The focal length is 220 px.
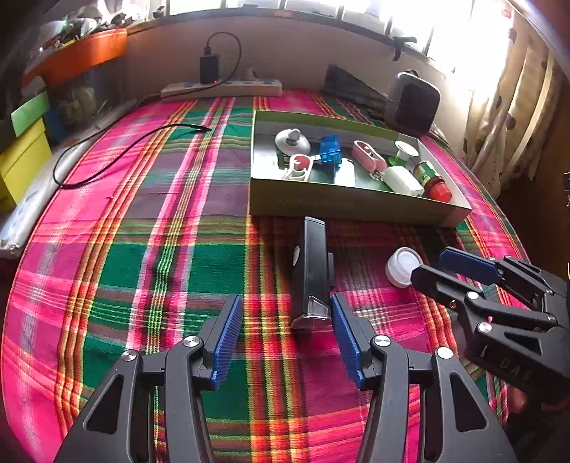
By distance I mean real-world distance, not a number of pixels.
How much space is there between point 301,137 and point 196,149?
120 millimetres

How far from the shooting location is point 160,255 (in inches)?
5.49

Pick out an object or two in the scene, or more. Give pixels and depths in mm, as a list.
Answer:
- green box (341,206): 167 mm
- plaid bedspread (141,249): 139 mm

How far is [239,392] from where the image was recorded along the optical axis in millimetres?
97

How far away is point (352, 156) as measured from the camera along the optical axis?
0.249 metres

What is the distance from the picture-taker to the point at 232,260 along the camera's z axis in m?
0.146

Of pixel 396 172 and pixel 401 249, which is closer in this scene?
pixel 401 249

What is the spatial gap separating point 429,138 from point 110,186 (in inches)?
25.03

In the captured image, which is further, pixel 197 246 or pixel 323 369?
pixel 197 246

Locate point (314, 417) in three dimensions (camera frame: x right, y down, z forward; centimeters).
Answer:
(1.6, 9.6, 9.1)

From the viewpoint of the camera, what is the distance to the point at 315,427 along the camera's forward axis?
8.7cm

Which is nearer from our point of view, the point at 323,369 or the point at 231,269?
the point at 323,369

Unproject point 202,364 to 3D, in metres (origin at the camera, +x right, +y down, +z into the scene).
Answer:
(-0.030, 0.045, 0.068)

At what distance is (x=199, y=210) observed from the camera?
168 millimetres

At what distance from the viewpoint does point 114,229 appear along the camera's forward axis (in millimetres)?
145

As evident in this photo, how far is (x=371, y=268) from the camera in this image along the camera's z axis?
15.7 cm

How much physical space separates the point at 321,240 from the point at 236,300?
6.2 cm

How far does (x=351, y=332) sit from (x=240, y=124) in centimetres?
28.8
